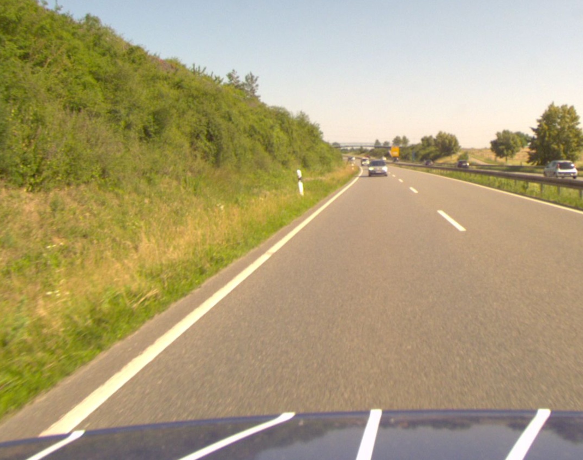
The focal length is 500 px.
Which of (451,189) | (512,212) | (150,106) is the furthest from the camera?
(451,189)

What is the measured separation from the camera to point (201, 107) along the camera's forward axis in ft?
70.9

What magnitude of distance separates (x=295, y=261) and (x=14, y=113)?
7143 mm

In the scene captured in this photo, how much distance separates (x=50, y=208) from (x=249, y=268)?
4.99m

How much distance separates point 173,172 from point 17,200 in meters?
7.35

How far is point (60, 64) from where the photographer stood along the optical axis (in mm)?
13534

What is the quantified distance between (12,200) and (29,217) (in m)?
0.53

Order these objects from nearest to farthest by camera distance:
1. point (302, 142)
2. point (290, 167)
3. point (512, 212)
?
1. point (512, 212)
2. point (290, 167)
3. point (302, 142)

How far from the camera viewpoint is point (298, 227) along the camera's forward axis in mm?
12843

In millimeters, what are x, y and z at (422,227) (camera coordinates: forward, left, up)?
(11324, -3157, 63)

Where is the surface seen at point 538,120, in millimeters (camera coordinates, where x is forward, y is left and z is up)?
(53333, -29346, 12705)

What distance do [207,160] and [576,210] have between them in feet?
45.3

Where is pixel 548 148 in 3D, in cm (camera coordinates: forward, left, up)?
(5293, -3029, 930)

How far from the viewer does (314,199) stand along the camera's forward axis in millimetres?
18023

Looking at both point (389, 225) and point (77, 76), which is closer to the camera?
point (389, 225)

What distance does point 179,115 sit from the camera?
16.8m

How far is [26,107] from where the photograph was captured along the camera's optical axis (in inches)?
482

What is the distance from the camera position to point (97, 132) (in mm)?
13229

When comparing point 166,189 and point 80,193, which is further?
point 166,189

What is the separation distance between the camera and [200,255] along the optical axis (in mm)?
8259

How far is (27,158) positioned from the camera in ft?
35.6

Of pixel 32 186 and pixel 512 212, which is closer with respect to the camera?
pixel 32 186

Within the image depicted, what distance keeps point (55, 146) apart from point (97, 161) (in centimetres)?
123
